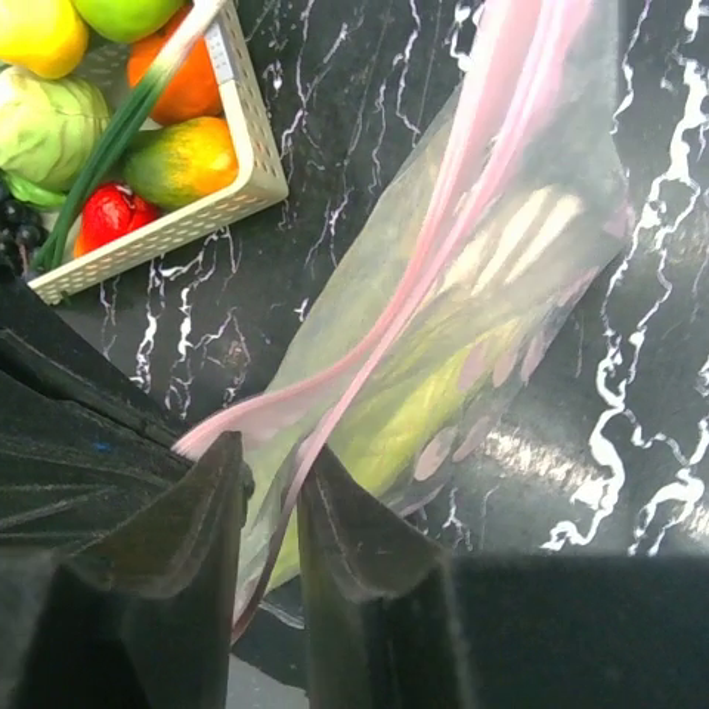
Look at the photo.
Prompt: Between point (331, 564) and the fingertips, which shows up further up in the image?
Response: The fingertips.

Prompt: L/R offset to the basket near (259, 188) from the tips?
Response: Left 0.2 in.

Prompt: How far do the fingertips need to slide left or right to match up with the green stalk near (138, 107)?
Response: Left 3.3 in.

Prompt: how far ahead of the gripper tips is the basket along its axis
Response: 10.5 in.

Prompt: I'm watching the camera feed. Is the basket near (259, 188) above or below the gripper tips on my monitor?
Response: Above.

